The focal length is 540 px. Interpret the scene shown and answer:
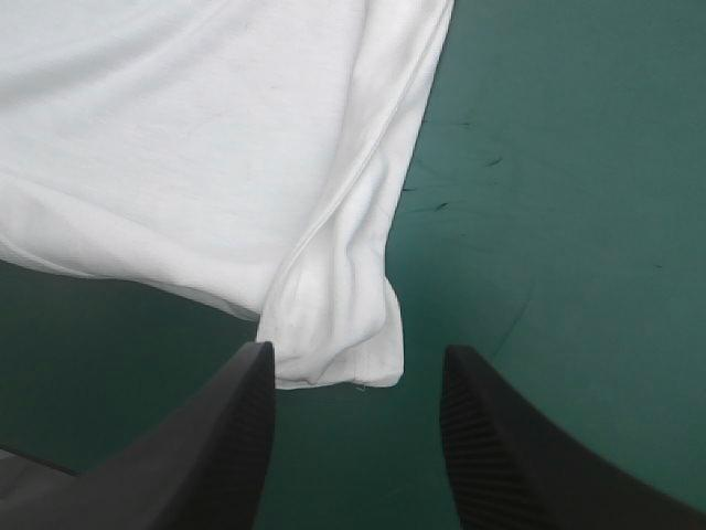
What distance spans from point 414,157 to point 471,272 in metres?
0.061

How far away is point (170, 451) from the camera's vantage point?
7.7 cm

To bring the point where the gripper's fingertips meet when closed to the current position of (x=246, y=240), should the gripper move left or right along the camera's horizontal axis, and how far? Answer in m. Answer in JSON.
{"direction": "left", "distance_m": 0.053}

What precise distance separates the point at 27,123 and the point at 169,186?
0.080m

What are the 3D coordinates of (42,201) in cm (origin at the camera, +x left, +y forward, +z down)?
(14.7, 26.1, -1.8)

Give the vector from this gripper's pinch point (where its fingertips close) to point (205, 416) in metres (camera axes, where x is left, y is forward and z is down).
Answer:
(0.024, -0.036, -0.004)

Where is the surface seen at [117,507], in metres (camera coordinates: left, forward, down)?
(0.026, 0.062, 0.030)

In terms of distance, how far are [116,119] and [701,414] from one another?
307 millimetres

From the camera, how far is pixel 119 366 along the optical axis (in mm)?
271

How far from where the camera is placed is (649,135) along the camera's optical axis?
0.252 metres

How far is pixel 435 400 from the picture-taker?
0.257m

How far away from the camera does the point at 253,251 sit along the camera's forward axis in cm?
26.5

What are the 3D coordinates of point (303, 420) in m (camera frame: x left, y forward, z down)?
(0.023, 0.263, 0.087)

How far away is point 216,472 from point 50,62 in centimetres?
27.3

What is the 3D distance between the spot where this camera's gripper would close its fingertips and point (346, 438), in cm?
15.1

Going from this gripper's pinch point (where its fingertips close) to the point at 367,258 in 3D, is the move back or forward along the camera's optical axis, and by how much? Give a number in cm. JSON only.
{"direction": "forward", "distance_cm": 12.2}

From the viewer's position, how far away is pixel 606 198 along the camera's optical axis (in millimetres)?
253

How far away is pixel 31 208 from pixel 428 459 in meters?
0.221

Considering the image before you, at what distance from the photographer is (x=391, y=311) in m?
0.255

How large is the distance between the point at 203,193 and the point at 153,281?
0.049 metres

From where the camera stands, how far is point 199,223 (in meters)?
0.269

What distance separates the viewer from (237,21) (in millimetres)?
267
